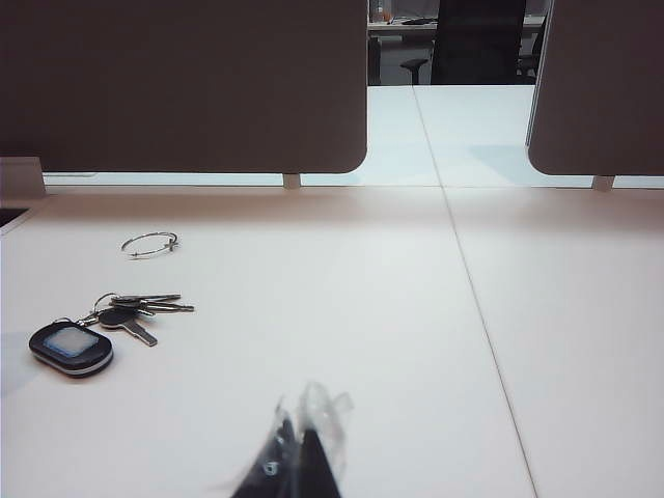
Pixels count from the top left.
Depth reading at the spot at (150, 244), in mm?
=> About 500 millimeters
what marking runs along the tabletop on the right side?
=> a thin dark seam line
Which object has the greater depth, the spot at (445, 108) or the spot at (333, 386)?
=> The spot at (445, 108)
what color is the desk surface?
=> white
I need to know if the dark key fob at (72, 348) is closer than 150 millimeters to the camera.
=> No
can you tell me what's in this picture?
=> a desk with a bunch of keys and a thin metal ring on it, with dark divider panels behind and an office chair in the background.
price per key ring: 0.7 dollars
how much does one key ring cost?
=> one key ring costs 0.7 dollars.
